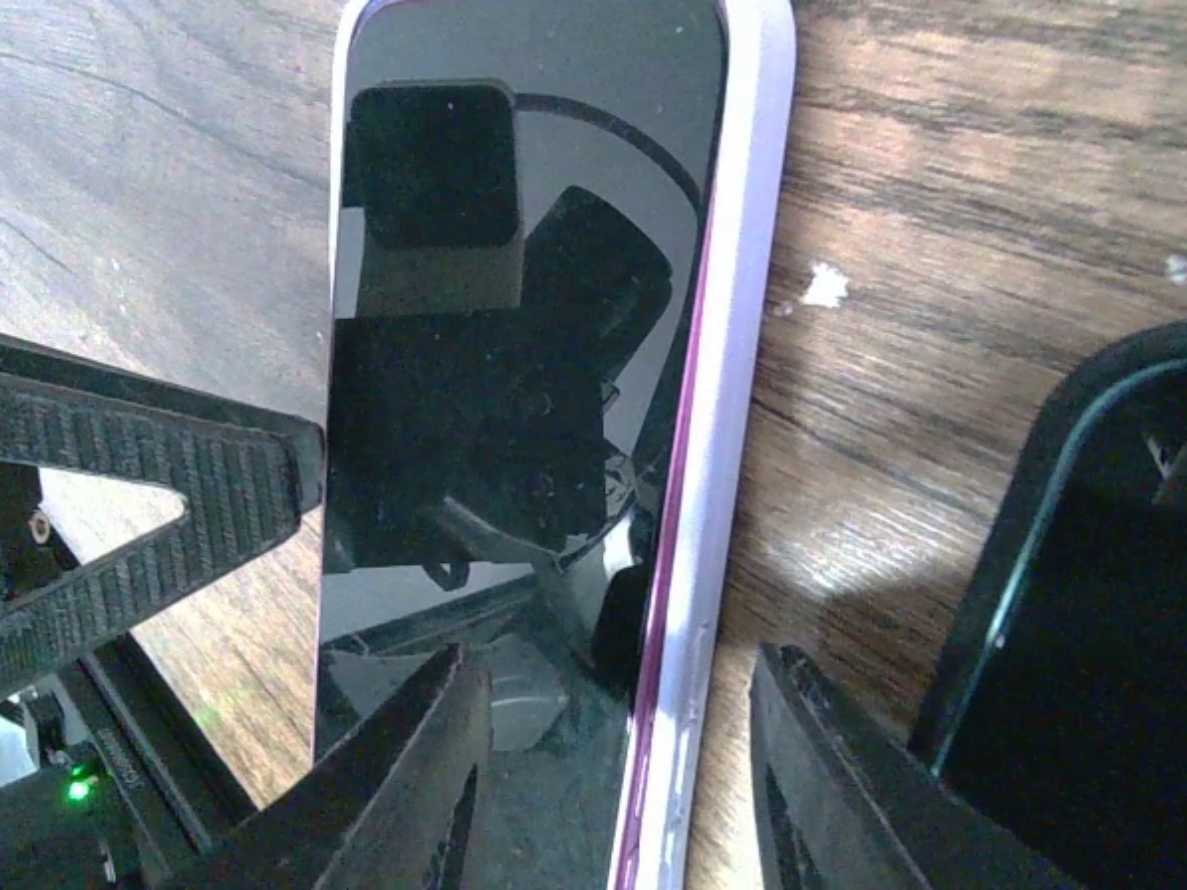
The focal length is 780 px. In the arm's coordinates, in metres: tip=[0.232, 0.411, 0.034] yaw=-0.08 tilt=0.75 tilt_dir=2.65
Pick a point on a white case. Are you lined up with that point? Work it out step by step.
White case: pixel (648, 859)
Where the gripper would land if it went straight down: (651, 673)
Offset right in the image ≈ -0.002 m
Offset up in the image ≈ -0.029 m
Image right, in the arm's axes = (cos(yaw), sin(yaw)) = (cos(-0.08), sin(-0.08)) = (0.997, -0.080)
Image up, in the arm's axes = (-sin(yaw), cos(yaw)) = (0.080, 0.997)
Move = offset right × image right + offset up × image up = -0.002 × (0.997, -0.080) + (-0.029) × (0.080, 0.997) = (-0.004, -0.029) m
New position = tip + move = (0.232, 0.411) + (-0.004, -0.029) = (0.228, 0.382) m
Distance to move = √((-0.004)² + (-0.029)²) = 0.029 m
Lined up (within 0.02 m)? 0.029 ≥ 0.02, so no
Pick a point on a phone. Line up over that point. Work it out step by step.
Phone: pixel (560, 108)
Where the gripper would land if it went straight down: (651, 673)
Offset right in the image ≈ -0.015 m
Offset up in the image ≈ 0.071 m
Image right, in the arm's axes = (cos(yaw), sin(yaw)) = (cos(-0.08), sin(-0.08)) = (0.997, -0.080)
Image up, in the arm's axes = (-sin(yaw), cos(yaw)) = (0.080, 0.997)
Move = offset right × image right + offset up × image up = -0.015 × (0.997, -0.080) + 0.071 × (0.080, 0.997) = (-0.009, 0.072) m
New position = tip + move = (0.232, 0.411) + (-0.009, 0.072) = (0.223, 0.483) m
Distance to move = √((-0.009)² + 0.072²) = 0.073 m
Lined up to begin with (within 0.02 m)? 0.073 ≥ 0.02, so no
